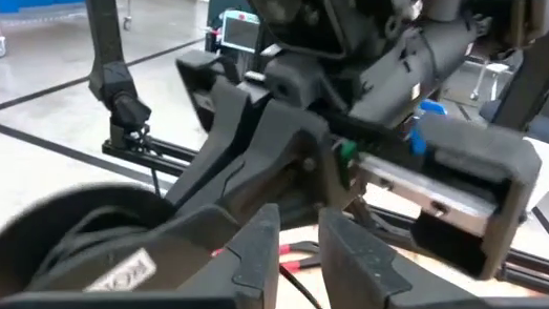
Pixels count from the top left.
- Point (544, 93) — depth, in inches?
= 17.1
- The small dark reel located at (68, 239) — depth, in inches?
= 3.8
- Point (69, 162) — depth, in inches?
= 70.6
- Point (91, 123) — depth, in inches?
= 85.8
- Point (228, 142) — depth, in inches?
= 5.1
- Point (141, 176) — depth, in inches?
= 71.4
